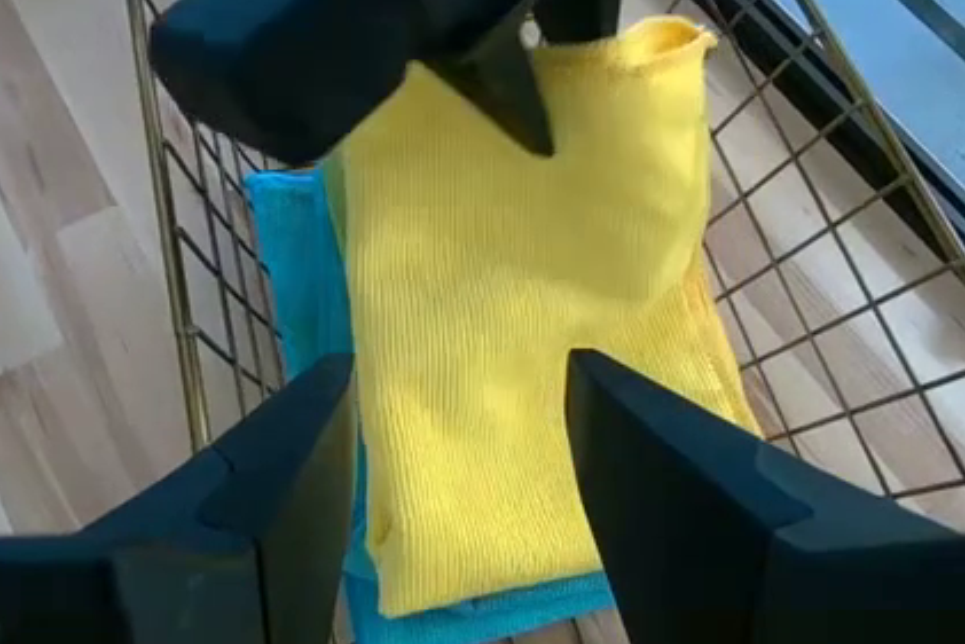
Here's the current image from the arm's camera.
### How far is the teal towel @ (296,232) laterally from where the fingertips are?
The left-right offset of the teal towel @ (296,232) with respect to the end effector is 5.4 centimetres to the left.

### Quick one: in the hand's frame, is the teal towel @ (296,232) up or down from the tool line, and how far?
The up/down move of the end effector in its own frame that lines it up with the teal towel @ (296,232) is 4.5 centimetres down.

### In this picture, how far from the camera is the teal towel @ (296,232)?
The distance from the camera to the teal towel @ (296,232) is 31.2 centimetres.

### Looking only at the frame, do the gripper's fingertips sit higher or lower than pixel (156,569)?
In the frame, the gripper's fingertips appear higher than pixel (156,569).

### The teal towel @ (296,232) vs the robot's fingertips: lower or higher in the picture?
In the picture, the teal towel @ (296,232) appears higher than the robot's fingertips.

